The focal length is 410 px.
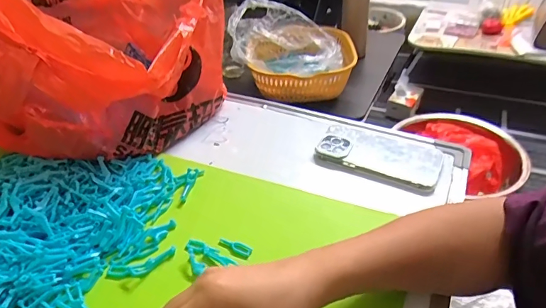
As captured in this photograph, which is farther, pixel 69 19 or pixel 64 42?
pixel 69 19

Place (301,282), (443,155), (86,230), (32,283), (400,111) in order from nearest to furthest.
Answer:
(301,282) → (32,283) → (86,230) → (443,155) → (400,111)

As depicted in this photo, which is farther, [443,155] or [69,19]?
[69,19]

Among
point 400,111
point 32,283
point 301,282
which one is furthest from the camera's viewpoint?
point 400,111

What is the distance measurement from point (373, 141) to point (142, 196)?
317 mm

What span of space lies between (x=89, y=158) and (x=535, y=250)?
48.8 centimetres

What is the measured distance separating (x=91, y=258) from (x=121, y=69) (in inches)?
8.17

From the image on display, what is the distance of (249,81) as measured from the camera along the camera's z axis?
89.6cm

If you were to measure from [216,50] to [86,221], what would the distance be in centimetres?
30.4

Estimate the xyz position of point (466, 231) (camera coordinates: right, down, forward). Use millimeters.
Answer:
(174, 70, 365)

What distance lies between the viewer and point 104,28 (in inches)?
25.16

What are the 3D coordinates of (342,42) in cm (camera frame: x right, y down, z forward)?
(14.8, -24.0, 87.5)

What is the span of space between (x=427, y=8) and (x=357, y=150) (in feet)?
3.884

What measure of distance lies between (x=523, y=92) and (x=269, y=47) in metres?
1.161

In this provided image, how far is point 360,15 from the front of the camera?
3.093ft

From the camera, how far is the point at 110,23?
63.2 cm

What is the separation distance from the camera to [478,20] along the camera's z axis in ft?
4.608

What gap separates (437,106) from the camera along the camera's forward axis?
154.7 centimetres

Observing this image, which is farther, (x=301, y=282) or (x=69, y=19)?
(x=69, y=19)

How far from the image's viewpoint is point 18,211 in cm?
43.7

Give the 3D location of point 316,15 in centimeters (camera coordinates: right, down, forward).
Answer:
(14.5, -46.0, 135.9)

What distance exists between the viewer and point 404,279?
1.155 feet

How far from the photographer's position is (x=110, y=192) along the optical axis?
0.481 m
